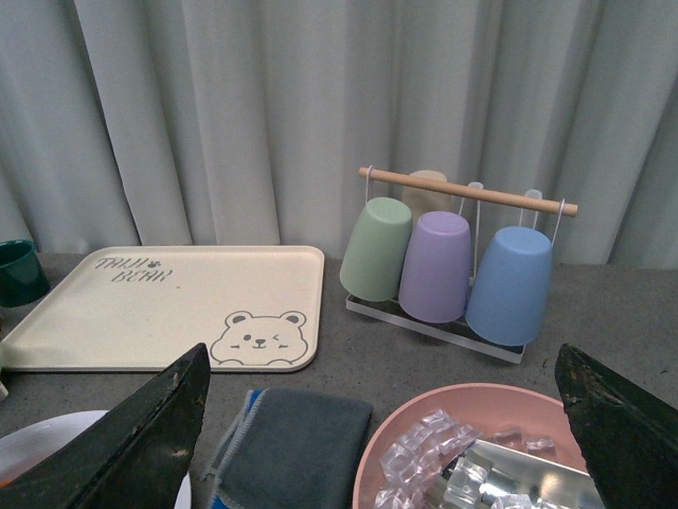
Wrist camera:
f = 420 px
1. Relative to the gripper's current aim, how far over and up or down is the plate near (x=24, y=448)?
Aiming the tool tip at the plate near (x=24, y=448) without moving forward requires 299 millimeters to the left and 274 millimeters down.
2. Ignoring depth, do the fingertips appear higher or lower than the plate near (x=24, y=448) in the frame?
The fingertips are higher in the frame.
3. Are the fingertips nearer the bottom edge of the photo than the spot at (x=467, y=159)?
Yes.
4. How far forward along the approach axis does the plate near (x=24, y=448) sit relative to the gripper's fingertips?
Along the gripper's pointing direction, the plate near (x=24, y=448) lies ahead of the fingertips by 170 millimeters.
